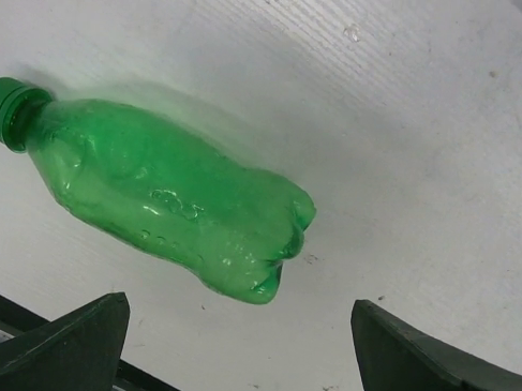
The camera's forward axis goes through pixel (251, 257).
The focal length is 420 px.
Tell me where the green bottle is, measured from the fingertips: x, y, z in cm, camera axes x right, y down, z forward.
(-2.9, -4.0, 2.1)
